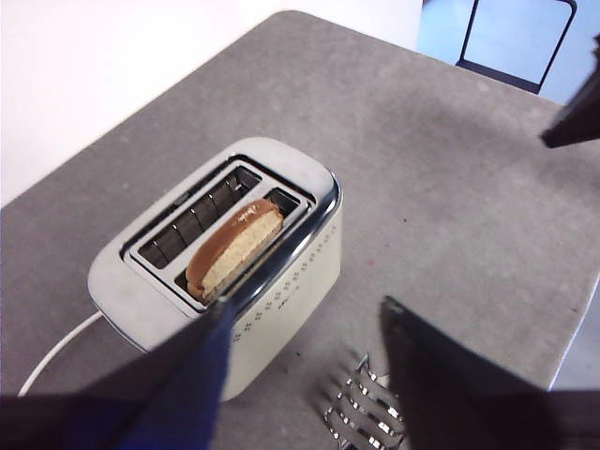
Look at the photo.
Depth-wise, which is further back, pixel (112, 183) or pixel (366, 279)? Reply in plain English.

Of pixel (112, 183) and pixel (366, 279), the one sitting further away is pixel (112, 183).

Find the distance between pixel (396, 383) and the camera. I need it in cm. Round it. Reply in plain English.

Pixel (396, 383) is at a depth of 12 cm.

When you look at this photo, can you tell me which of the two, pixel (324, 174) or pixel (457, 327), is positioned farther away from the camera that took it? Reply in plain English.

Of pixel (324, 174) and pixel (457, 327), the more distant from the viewpoint is pixel (457, 327).

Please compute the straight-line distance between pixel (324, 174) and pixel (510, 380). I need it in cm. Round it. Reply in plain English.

As the crow flies, pixel (324, 174) to pixel (510, 380) is 38 cm.

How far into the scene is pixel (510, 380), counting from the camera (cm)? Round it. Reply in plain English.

From the viewpoint of this photo, pixel (510, 380) is 8 cm away.

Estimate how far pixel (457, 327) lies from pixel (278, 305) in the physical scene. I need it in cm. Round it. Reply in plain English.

The direct distance between pixel (278, 305) and pixel (457, 327) works out to 25 cm.

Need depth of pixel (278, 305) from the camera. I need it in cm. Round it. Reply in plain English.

Pixel (278, 305) appears at a camera distance of 43 cm.

